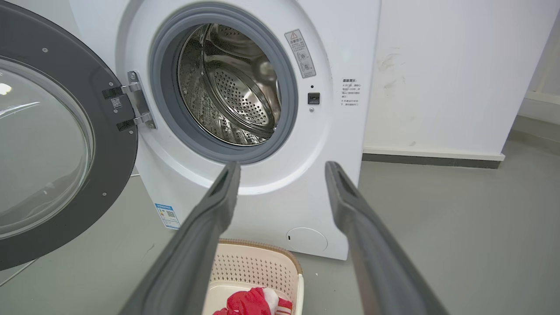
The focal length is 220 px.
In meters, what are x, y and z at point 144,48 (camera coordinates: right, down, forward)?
(-0.285, -0.228, 0.454)

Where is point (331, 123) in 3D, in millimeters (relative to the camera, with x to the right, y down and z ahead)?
(100, -61, 407)

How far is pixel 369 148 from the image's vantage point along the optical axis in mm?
1031

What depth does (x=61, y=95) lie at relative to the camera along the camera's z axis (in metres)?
0.383

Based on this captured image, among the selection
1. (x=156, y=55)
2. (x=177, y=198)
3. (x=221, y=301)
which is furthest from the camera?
(x=177, y=198)

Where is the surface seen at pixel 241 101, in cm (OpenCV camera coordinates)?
(-14.6, -21.4, 85.6)

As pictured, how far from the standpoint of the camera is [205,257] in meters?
0.070

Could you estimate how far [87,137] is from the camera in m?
0.429

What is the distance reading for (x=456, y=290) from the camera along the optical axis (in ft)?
1.756

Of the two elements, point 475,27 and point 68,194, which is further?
point 475,27

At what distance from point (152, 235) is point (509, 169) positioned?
152.0 centimetres

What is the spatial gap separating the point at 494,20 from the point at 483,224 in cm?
69.8

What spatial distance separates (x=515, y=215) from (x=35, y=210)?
1.336m

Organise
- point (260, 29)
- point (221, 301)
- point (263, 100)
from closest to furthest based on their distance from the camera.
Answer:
point (260, 29) < point (221, 301) < point (263, 100)

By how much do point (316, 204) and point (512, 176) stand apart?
992 millimetres

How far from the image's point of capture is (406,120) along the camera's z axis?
3.066 feet

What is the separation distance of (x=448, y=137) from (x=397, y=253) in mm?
1119

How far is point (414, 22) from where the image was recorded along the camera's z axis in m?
0.762

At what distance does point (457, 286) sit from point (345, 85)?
612 mm

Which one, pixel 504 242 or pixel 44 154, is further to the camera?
pixel 504 242

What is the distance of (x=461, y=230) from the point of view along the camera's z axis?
0.688 m

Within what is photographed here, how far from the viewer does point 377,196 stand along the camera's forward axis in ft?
2.817
